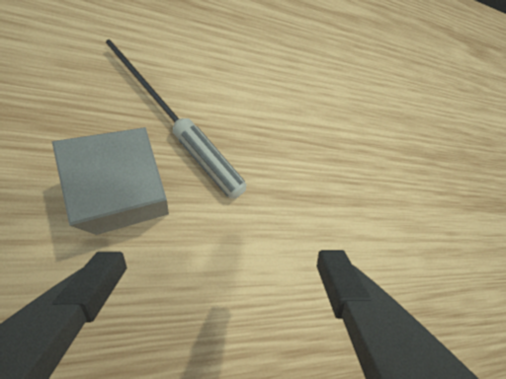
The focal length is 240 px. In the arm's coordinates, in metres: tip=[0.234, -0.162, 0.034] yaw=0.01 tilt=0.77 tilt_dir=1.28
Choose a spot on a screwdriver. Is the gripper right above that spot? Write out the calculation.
Screwdriver: pixel (194, 140)
Going straight down, the gripper lands at: (204, 260)
Gap right in the picture ≈ -0.012 m
Gap up in the picture ≈ 0.077 m
Picture right, in the arm's axes = (cos(yaw), sin(yaw)) = (cos(0.01), sin(0.01)) = (1.000, 0.010)
Picture up, in the arm's axes = (-sin(yaw), cos(yaw)) = (-0.010, 1.000)
Move = gap right × picture right + gap up × picture up = -0.012 × (1.000, 0.010) + 0.077 × (-0.010, 1.000) = (-0.013, 0.077) m
New position = tip + move = (0.234, -0.162) + (-0.013, 0.077) = (0.221, -0.085) m
Distance to move = √((-0.013)² + 0.077²) = 0.078 m
Lined up (within 0.02 m)? 0.078 ≥ 0.02, so no
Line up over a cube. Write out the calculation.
Cube: pixel (110, 181)
Going straight down, the gripper lands at: (204, 260)
Gap right in the picture ≈ -0.050 m
Gap up in the picture ≈ 0.036 m
Picture right, in the arm's axes = (cos(yaw), sin(yaw)) = (cos(0.01), sin(0.01)) = (1.000, 0.010)
Picture up, in the arm's axes = (-sin(yaw), cos(yaw)) = (-0.010, 1.000)
Move = gap right × picture right + gap up × picture up = -0.050 × (1.000, 0.010) + 0.036 × (-0.010, 1.000) = (-0.050, 0.035) m
New position = tip + move = (0.234, -0.162) + (-0.050, 0.035) = (0.184, -0.127) m
Distance to move = √((-0.050)² + 0.035²) = 0.061 m
Lined up already (within 0.02 m)? 0.061 ≥ 0.02, so no
